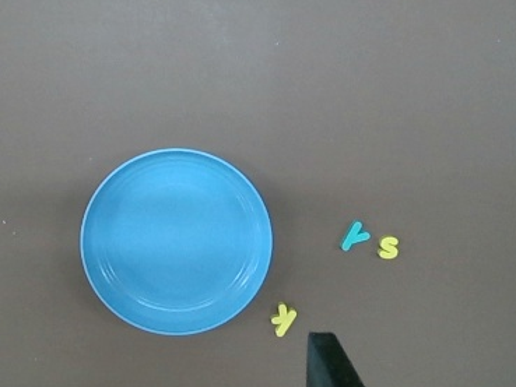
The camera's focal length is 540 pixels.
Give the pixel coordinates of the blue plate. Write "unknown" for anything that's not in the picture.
(176, 242)
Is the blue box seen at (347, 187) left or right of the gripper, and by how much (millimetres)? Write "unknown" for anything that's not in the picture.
unknown
